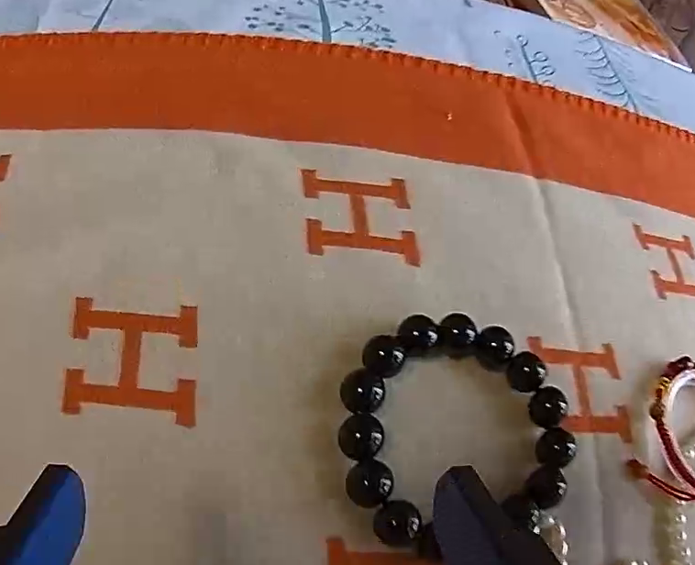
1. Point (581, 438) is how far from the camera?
8.0 in
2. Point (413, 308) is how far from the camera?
8.4 in
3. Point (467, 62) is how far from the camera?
12.2 in
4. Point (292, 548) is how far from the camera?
6.4 in
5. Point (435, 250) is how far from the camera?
9.1 in
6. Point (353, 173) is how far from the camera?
9.5 in
